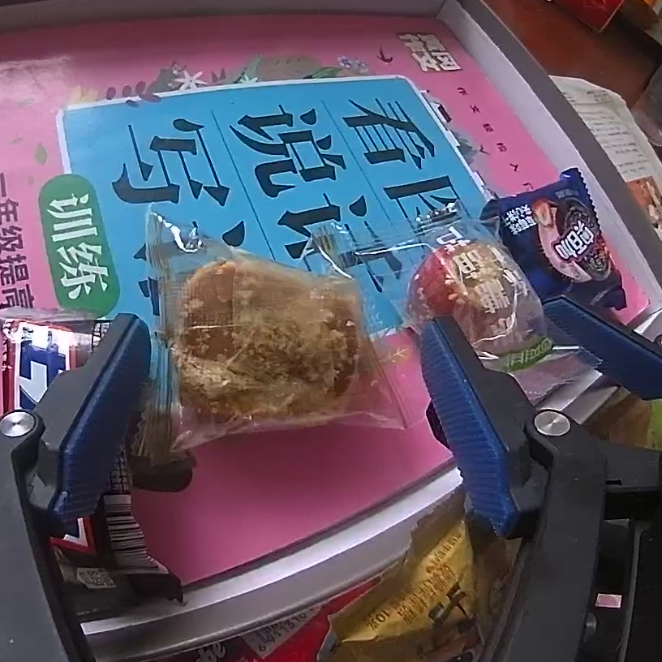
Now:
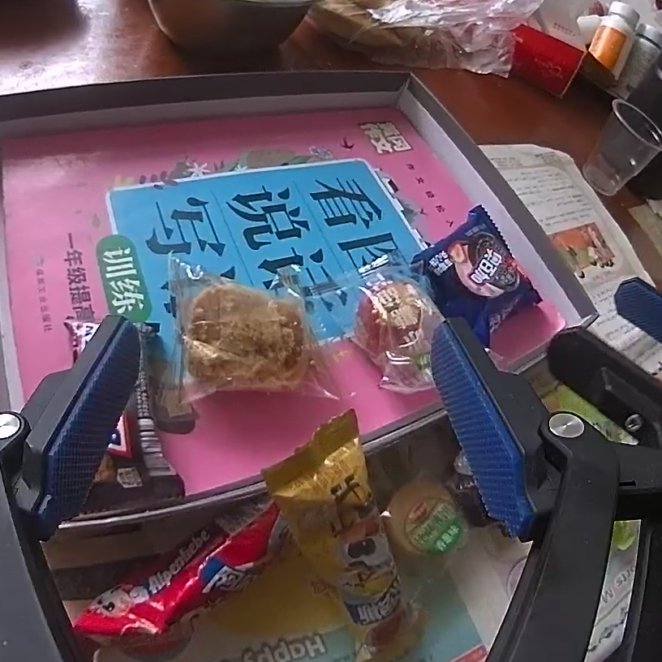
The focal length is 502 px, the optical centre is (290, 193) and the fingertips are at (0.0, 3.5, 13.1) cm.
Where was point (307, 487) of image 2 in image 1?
[395, 618]
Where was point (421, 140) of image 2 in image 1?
[471, 60]
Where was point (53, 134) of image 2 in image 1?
out of view
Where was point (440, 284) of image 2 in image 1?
[514, 247]
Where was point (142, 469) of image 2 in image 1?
[113, 568]
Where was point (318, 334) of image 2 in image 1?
[368, 326]
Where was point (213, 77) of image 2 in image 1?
out of view
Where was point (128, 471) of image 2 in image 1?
[93, 571]
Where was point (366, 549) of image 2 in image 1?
out of view
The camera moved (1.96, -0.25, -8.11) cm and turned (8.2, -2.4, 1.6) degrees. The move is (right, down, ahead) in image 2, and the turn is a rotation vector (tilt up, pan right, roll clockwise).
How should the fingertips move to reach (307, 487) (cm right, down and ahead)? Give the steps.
Match in image 1: (395, 618)
Lens distortion: too large to triangulate
Estimated depth: about 13.6 cm
Right of the camera: about 0.5 cm
Down from the camera: about 9.1 cm
Offset = (right, down, depth) - fingertips = (0.5, 9.1, 13.6) - (0.0, 3.5, 13.1) = (0.5, 5.6, 0.5) cm
Is that point where the fingertips would close? no
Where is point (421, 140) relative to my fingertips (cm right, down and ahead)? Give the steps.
Match in image 1: (471, 60)
Lens distortion: too large to triangulate
Estimated depth: about 36.0 cm
Right of the camera: about 9.7 cm
Down from the camera: about -3.9 cm
Offset = (right, down, depth) - fingertips = (9.7, -3.9, 36.0) - (0.0, 3.5, 13.1) = (9.7, -7.4, 22.9) cm
Is that point where the fingertips would close? no
